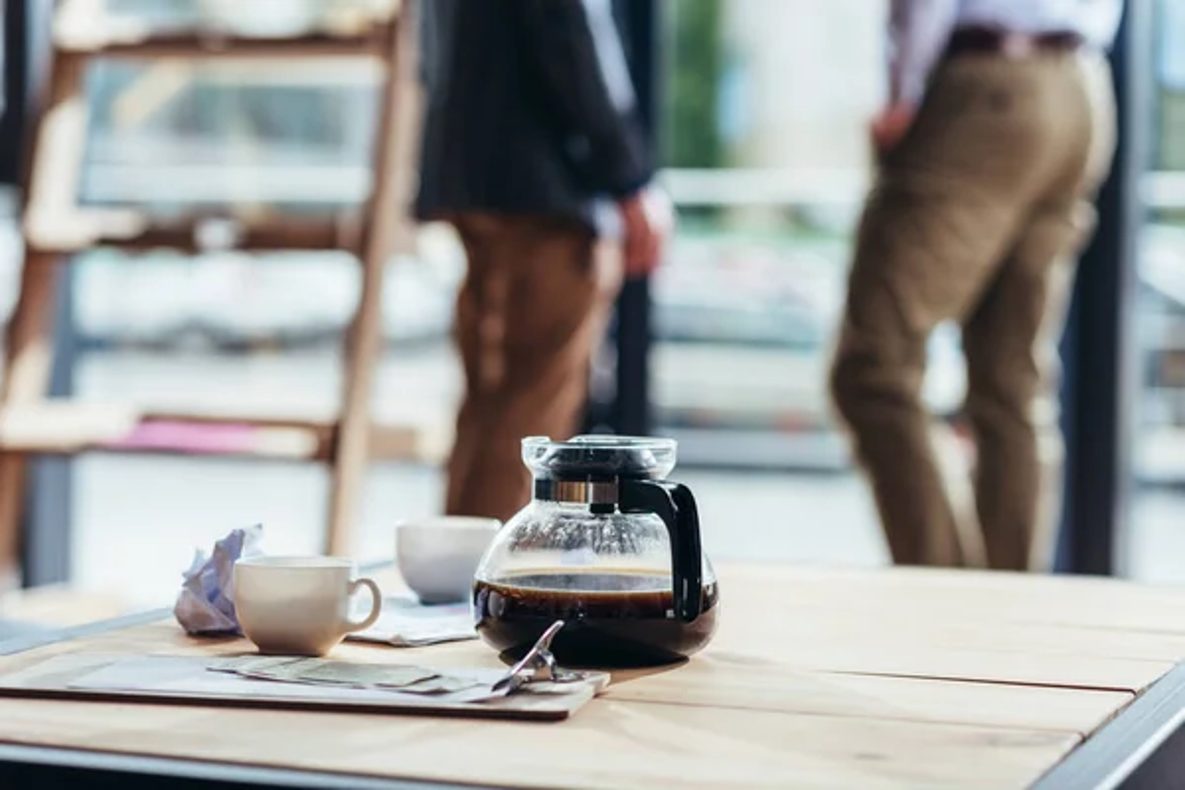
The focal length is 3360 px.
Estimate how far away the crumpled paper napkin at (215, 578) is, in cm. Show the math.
Edges: (234, 528), (209, 635)
Actual size across the line of sight ≈ 7.4 cm
Apparent size = √((234 - 209)² + (635 - 528)²) = 110 px
Depth = focal length · actual size / apparent size = 3360 · 7.4 / 110 = 226.0 cm
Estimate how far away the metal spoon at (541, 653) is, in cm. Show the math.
Edges: (492, 692), (564, 622)
Actual size across the line of sight ≈ 6.1 cm
Apparent size = √((564 - 492)² + (692 - 622)²) = 100 px
Depth = focal length · actual size / apparent size = 3360 · 6.1 / 100 = 205.0 cm
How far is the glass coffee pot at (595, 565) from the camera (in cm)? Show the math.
Edges: (472, 589), (718, 589)
Actual size across the line of sight ≈ 15.6 cm
Apparent size = 718 - 472 = 246 px
Depth = focal length · actual size / apparent size = 3360 · 15.6 / 246 = 213.1 cm
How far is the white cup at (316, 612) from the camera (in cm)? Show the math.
Edges: (233, 605), (381, 605)
Actual size across the line of sight ≈ 9.5 cm
Apparent size = 381 - 233 = 148 px
Depth = focal length · actual size / apparent size = 3360 · 9.5 / 148 = 215.7 cm
